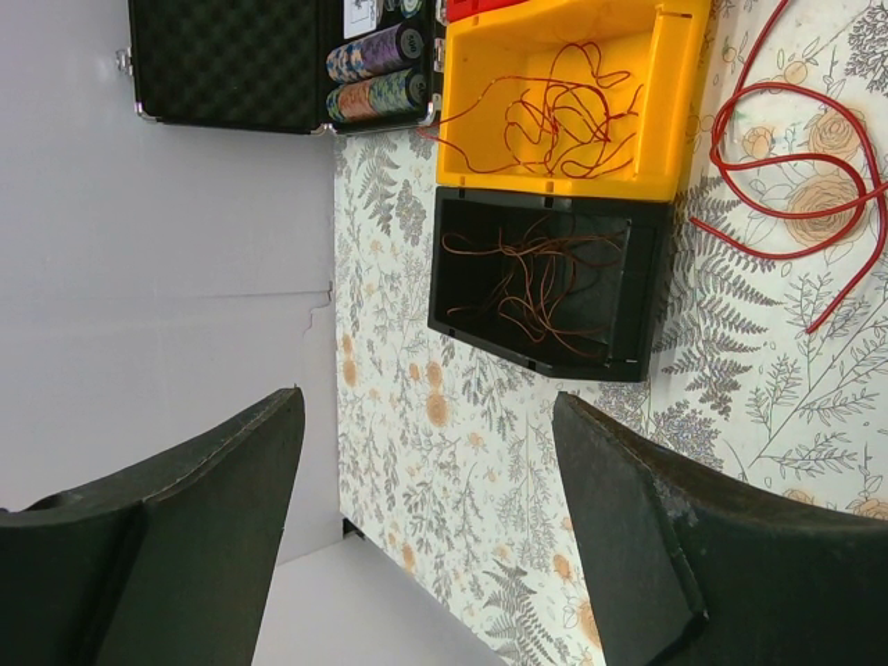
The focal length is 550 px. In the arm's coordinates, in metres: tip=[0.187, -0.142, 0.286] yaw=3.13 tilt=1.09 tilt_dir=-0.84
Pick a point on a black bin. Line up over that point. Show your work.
Black bin: pixel (469, 276)
Spot straight below the gripper: (799, 324)
Gap right in the image ≈ -0.241 m
Gap up in the image ≈ 0.017 m
Image right, in the arm's axes = (cos(yaw), sin(yaw)) = (cos(3.13), sin(3.13)) = (-1.000, 0.012)
Image up, in the arm's axes = (-sin(yaw), cos(yaw)) = (-0.012, -1.000)
Move = gap right · image right + gap up · image up = -0.241 · (-1.000, 0.012) + 0.017 · (-0.012, -1.000) = (0.241, -0.020) m
Target = tip + move = (0.187, -0.142) + (0.241, -0.020) = (0.428, -0.162) m
Distance to move = √(0.241² + (-0.020)²) = 0.242 m
Lined up to begin with (within 0.02 m)? 0.242 ≥ 0.02, so no
